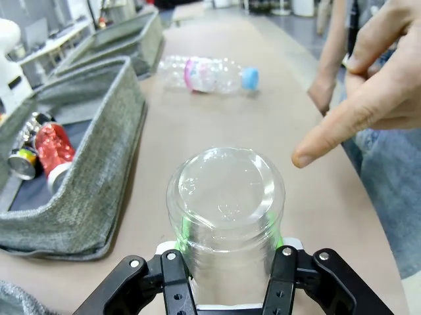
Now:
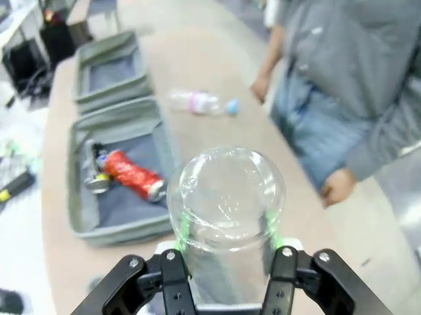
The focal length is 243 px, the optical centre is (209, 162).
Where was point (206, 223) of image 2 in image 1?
moved
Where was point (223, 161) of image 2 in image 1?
moved
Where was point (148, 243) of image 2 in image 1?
[35, 268]
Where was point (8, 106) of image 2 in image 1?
[10, 86]
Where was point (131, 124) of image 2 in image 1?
[102, 100]
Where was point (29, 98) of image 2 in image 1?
hidden
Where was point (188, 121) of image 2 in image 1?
[181, 100]
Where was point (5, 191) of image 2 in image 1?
out of view
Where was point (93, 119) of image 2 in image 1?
[56, 87]
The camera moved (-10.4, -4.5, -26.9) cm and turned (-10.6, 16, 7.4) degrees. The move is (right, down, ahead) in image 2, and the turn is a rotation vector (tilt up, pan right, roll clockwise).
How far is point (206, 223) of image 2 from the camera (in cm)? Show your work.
Match in image 1: it moved, so can't triangulate
Estimated depth: about 9.9 cm
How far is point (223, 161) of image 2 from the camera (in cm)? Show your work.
Match in image 1: it moved, so can't triangulate
Estimated depth: about 11.9 cm
